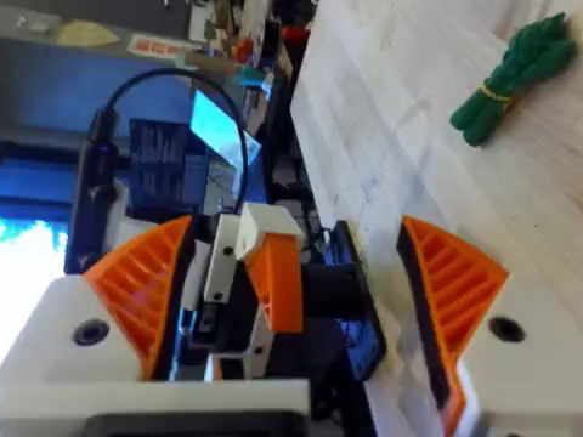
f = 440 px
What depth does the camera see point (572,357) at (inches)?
4.0 inches.
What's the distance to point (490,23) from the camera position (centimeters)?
35.8 centimeters.
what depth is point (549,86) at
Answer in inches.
11.5 inches.
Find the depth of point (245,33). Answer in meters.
3.201 meters.
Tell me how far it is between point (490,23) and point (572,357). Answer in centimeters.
33.3 centimeters.
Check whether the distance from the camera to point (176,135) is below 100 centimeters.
No.
